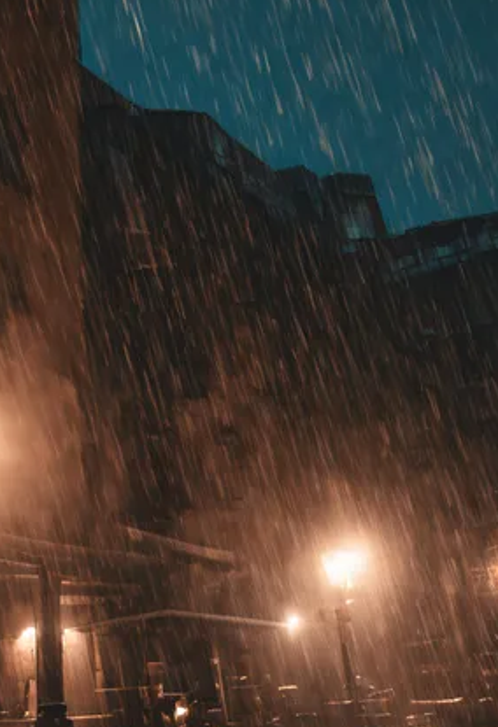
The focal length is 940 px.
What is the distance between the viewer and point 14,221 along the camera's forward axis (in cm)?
2260

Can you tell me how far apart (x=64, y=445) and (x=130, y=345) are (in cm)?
623

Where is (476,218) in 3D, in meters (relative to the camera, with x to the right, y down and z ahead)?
(11.23, -7.14, 47.72)

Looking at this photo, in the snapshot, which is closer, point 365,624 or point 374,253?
point 365,624

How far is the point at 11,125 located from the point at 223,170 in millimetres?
14100

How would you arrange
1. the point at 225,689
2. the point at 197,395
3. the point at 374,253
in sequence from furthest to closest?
the point at 374,253
the point at 197,395
the point at 225,689

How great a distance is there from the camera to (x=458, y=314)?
42.6 meters

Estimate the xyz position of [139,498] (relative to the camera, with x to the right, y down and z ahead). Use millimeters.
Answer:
(-3092, 3806, 26185)

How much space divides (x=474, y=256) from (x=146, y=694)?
2850 cm

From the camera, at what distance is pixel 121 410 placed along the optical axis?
87.8 ft

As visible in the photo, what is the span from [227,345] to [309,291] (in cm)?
567

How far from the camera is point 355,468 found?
34.7 m

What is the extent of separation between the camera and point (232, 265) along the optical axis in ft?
110

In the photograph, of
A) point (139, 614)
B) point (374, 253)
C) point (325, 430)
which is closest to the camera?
point (139, 614)

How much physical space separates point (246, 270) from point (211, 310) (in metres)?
2.98

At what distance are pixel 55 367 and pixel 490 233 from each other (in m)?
30.2

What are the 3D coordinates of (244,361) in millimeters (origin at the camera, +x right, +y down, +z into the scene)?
(-155, -42, 32148)

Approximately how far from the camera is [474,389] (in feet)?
131

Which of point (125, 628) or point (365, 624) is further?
point (365, 624)

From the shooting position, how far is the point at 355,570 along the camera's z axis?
1460 centimetres

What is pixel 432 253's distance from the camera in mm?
47883

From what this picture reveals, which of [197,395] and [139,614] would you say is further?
[197,395]

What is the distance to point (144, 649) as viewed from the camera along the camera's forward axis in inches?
862
